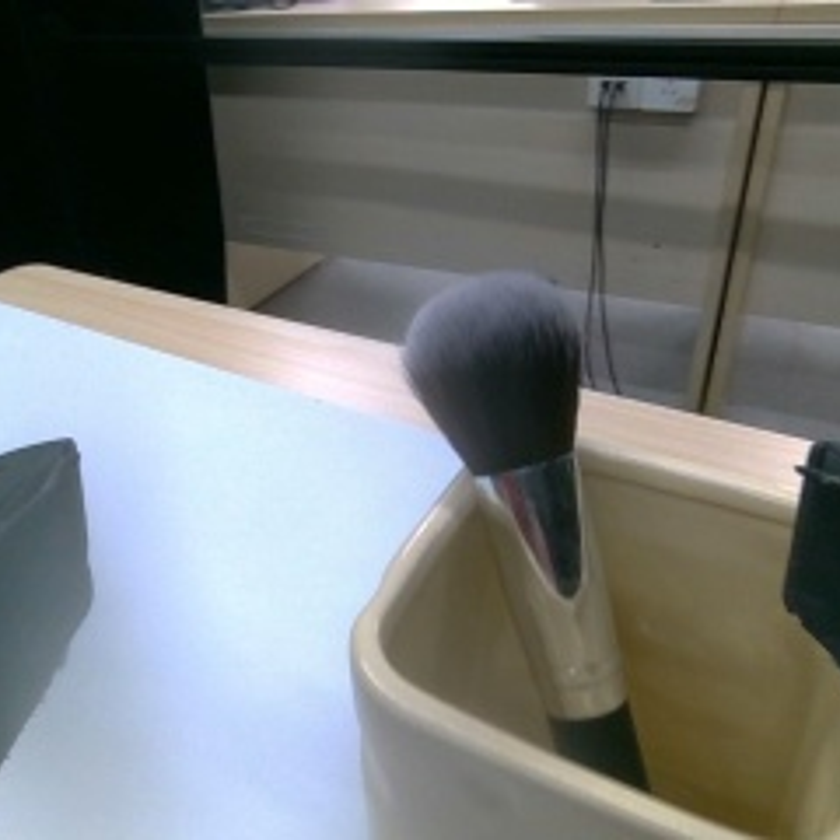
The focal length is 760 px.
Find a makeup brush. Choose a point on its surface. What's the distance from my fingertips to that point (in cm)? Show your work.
Where the fingertips would meet: pixel (429, 462), depth ~ 11.2 cm
Makeup brush: pixel (491, 355), depth ~ 14.1 cm
Forward = object depth - fingertip depth = 14.1 - 11.2 = 2.9 cm
Right of the fingertips ~ 1.4 cm
Down from the fingertips ~ -1.8 cm
Total distance = sqrt(forward**2 + right**2 + down**2) = sqrt(2.9**2 + 1.4**2 + (-1.8)**2) = 3.7 cm
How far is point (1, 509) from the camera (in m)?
0.07
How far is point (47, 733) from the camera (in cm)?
24.0
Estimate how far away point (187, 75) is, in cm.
123.5
